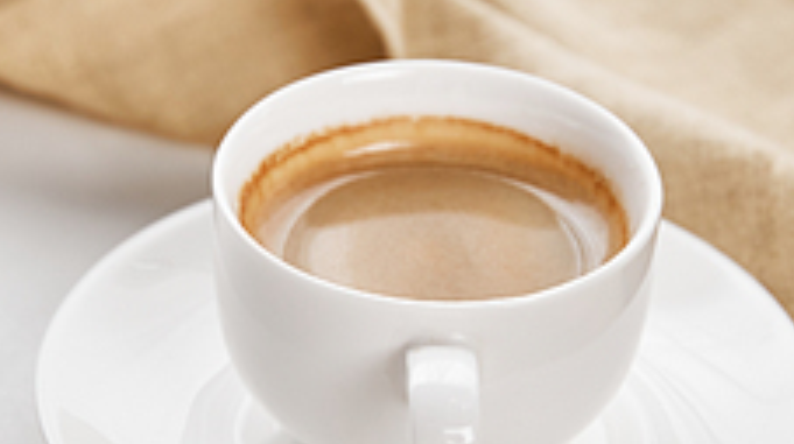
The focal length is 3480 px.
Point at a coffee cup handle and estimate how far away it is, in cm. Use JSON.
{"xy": [442, 435], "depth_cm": 62.8}
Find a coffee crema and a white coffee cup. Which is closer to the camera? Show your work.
Coffee crema: at (435, 211), depth ≈ 70.0 cm
White coffee cup: at (431, 351), depth ≈ 63.5 cm
Depths: 63.5 < 70.0
Closer to the camera: white coffee cup
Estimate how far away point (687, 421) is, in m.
0.696
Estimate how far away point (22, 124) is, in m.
0.823
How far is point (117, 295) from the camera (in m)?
0.732
